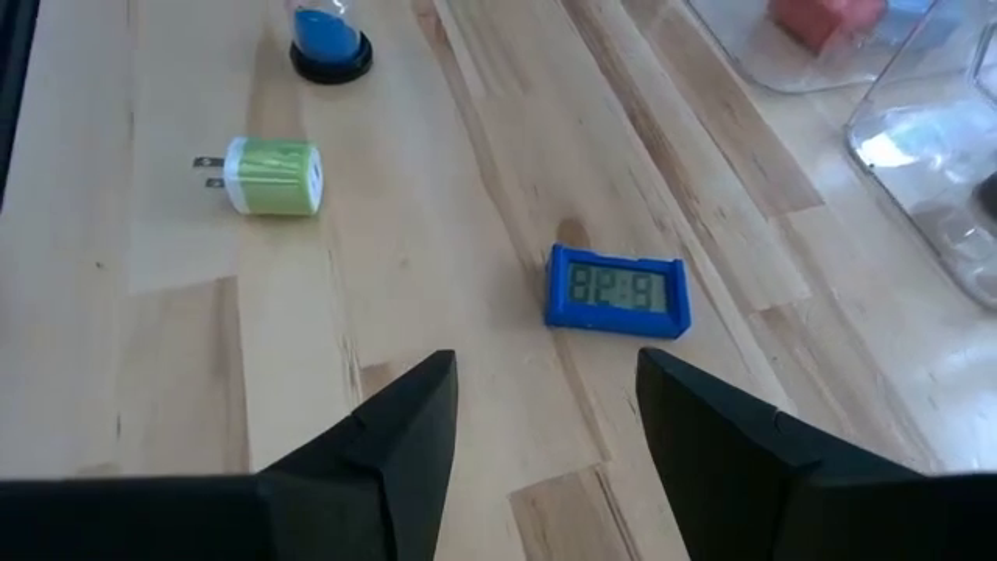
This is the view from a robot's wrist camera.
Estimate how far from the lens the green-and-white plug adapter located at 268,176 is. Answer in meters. 0.216m
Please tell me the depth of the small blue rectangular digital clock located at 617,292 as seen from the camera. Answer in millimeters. 225mm
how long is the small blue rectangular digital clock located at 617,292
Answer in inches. 2.5in
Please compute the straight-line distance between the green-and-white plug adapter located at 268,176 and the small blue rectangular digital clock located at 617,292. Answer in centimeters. 16.0cm
